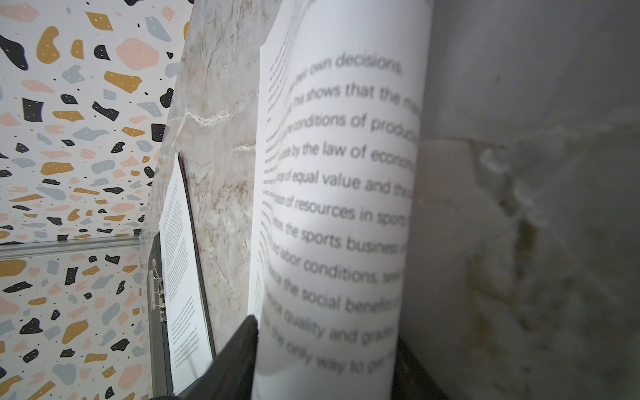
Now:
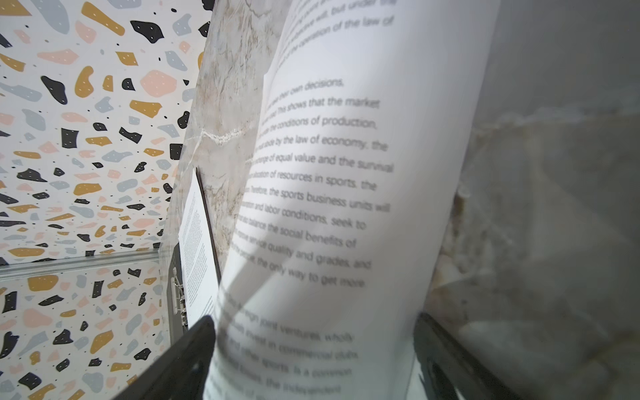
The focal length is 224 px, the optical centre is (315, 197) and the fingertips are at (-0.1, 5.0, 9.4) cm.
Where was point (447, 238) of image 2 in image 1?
[504, 279]
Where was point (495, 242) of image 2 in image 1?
[588, 296]
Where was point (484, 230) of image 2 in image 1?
[570, 276]
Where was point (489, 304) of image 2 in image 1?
[568, 379]
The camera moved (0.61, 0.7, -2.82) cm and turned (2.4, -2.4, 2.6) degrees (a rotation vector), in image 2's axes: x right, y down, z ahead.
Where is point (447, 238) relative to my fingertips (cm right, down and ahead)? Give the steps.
In image 1: (504, 279)
Lens distortion: small
Corrected for the turn = (504, 279) rotated by (-2.4, 2.4, -2.6) degrees = (528, 284)
Shift in x = 528 - 447 = 81 px
Pixels from centre = 528 - 315 = 213 px
Depth = (focal length · move right - pixels from centre · move ahead) / shift = (224 · 0.61 - 213 · (-2.82)) / 81 = (136.64 - (-600.66)) / 81 = 737.3 / 81 = 9.1 cm
Right of the camera ≈ 5.4 cm
Down from the camera ≈ 1.5 cm
Offset = (right, down, depth) - fingertips = (5.4, 1.5, 9.1) - (-0.1, 5.0, 9.4) = (5.5, -3.5, -0.3) cm
Between the fingers? no
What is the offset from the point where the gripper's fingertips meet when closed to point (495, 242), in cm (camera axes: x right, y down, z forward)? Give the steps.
In image 1: (588, 296)
Lens distortion: small
Corrected for the turn = (588, 296) rotated by (-2.4, 2.4, -2.6) degrees = (623, 300)
Shift in x = 623 - 495 = 128 px
Pixels from centre = 623 - 315 = 308 px
Depth = (focal length · move right - pixels from centre · move ahead) / shift = (224 · 0.61 - 308 · (-2.82)) / 128 = (136.64 - (-868.56)) / 128 = 1005.2 / 128 = 7.9 cm
Right of the camera = (x - centre x) · depth / focal length = (495 - 315) · 7.9 / 224 = 6.3 cm
Down from the camera = (y - centre y) · depth / focal length = (242 - 197) · 7.9 / 224 = 1.6 cm
Offset = (right, down, depth) - fingertips = (6.3, 1.6, 7.9) - (-0.1, 5.0, 9.4) = (6.4, -3.4, -1.5) cm
Between the fingers? no
